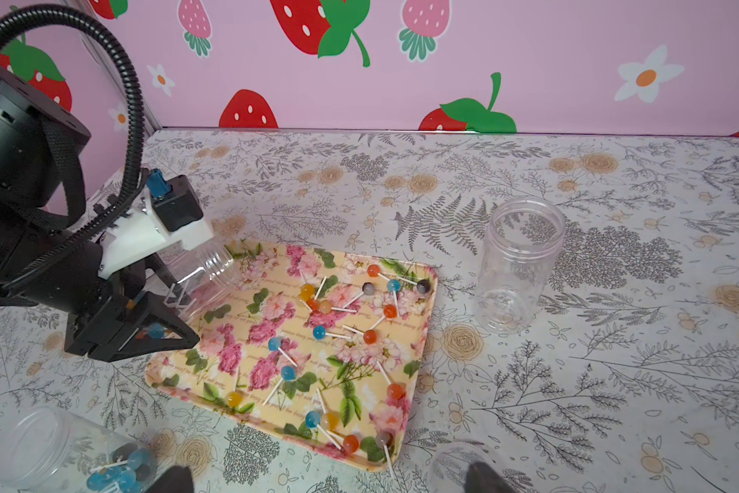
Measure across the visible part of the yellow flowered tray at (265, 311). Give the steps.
True size: about 21.4 cm
Edges: (265, 431), (326, 250)
Size in pixels = sqrt((326 - 265)^2 + (431 - 250)^2) = 191 px
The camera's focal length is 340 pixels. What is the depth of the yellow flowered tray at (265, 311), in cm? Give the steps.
Distance from the camera = focal length * true size / size in pixels = 340 * 21.4 / 191 = 38.1 cm
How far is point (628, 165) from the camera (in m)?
0.426
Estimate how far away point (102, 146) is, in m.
0.762
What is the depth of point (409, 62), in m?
0.523
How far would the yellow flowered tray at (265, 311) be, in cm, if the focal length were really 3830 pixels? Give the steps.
Distance from the camera = focal length * true size / size in pixels = 3830 * 21.4 / 191 = 429.1 cm
